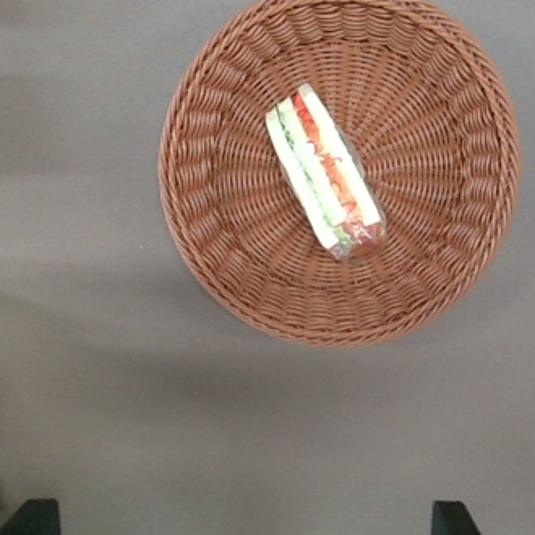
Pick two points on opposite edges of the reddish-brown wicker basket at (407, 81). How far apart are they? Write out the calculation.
Physical span ≈ 28.8 cm
Edge pixels: (161, 162), (517, 162)
Span in the image = 517 - 161 = 356 px
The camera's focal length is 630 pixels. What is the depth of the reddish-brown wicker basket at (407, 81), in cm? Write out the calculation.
Distance from the camera = focal length × physical span / span in the image = 630 × 28.8 / 356 = 51.0 cm
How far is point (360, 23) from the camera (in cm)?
50.1
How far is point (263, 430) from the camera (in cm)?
63.7
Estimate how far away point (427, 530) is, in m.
0.664
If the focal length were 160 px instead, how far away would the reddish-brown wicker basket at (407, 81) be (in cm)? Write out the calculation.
Distance from the camera = focal length × physical span / span in the image = 160 × 28.8 / 356 = 12.9 cm
